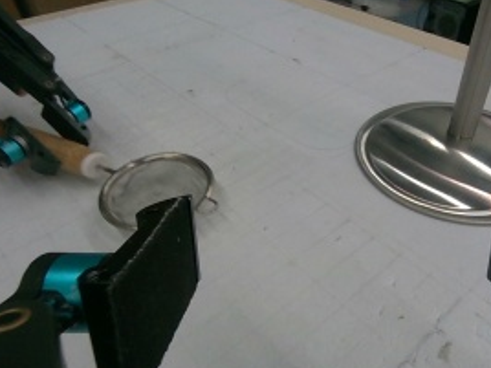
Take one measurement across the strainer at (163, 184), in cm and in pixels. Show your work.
True size ≈ 7.2 cm
Edges: (100, 204), (210, 170)
Size in the image = √((210 − 100)² + (204 − 170)²) = 115 px
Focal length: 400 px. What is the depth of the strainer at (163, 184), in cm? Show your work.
Distance = focal length × true size / size in the image = 400 × 7.2 / 115 = 25.0 cm
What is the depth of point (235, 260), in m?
0.23
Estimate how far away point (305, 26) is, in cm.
49.8
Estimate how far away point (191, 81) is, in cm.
39.3
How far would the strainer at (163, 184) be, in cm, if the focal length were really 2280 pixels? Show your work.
Distance = focal length × true size / size in the image = 2280 × 7.2 / 115 = 142.7 cm
